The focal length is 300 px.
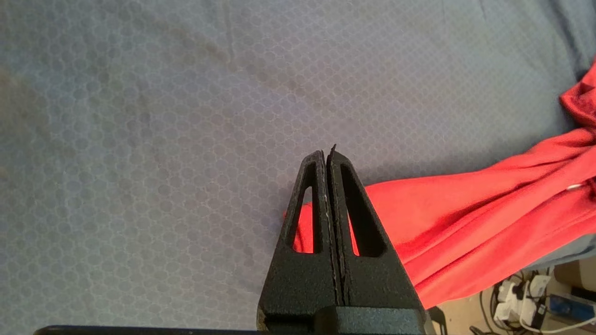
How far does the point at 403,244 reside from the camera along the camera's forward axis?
0.231 m

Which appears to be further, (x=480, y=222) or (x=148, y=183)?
(x=480, y=222)

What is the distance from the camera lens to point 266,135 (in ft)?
0.624

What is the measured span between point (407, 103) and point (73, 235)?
239 millimetres

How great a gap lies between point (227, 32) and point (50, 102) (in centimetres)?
10.0

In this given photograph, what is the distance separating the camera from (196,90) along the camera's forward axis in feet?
0.568

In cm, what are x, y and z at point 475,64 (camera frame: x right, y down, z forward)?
(16.8, -10.1, 28.7)

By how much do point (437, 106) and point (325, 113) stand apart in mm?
114

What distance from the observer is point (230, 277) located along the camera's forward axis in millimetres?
186

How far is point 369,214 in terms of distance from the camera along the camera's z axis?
95 mm

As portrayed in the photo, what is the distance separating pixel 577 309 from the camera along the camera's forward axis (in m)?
1.129

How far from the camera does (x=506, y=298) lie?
3.561ft

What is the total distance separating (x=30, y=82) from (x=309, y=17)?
0.164 metres

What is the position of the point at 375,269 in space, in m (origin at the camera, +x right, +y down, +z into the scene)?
(0.020, 0.025, 0.078)

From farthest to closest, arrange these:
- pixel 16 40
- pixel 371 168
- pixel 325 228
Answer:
pixel 371 168, pixel 16 40, pixel 325 228

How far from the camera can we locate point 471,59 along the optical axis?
0.936ft

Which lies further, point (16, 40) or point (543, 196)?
point (543, 196)

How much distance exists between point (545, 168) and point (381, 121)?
0.651 feet

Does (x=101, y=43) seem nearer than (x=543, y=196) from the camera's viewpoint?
Yes

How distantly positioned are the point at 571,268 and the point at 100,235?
1601 mm

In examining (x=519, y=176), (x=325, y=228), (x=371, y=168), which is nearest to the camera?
(x=325, y=228)

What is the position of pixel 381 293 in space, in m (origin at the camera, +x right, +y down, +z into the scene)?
(0.020, 0.029, 0.073)

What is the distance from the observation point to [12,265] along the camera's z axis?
15.3 centimetres
